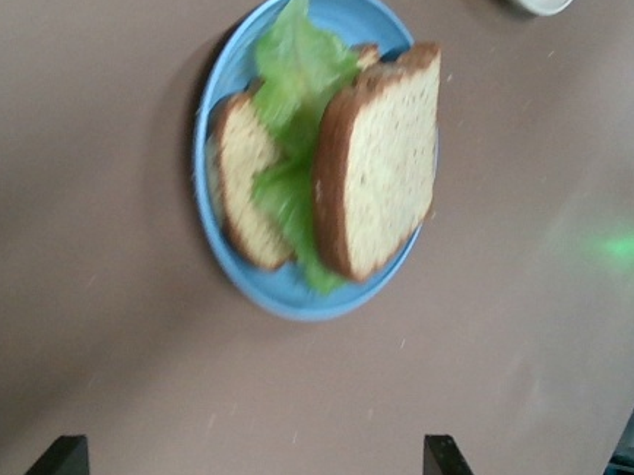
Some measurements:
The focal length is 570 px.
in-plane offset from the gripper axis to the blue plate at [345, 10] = right by 1.6 in and up by 7.2 in
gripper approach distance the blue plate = 7.9 in
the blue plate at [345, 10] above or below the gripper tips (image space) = above
